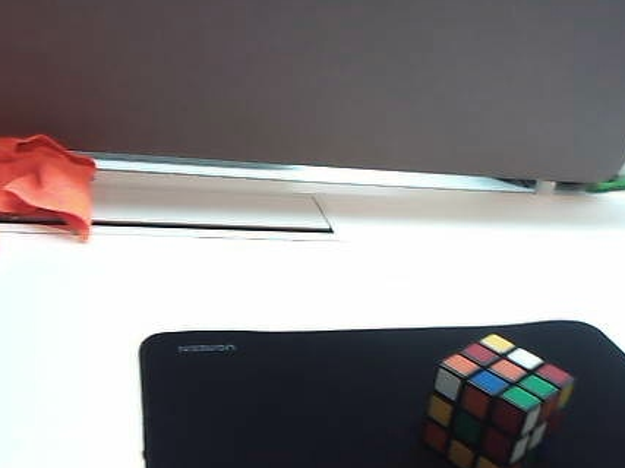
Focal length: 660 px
In terms of width, is the cube @ (498, 401) larger than 3 cm? (Y/N)
Y.
right or left: to end up in the horizontal centre of the frame, which way does the cube @ (498, 401) move?
Left.
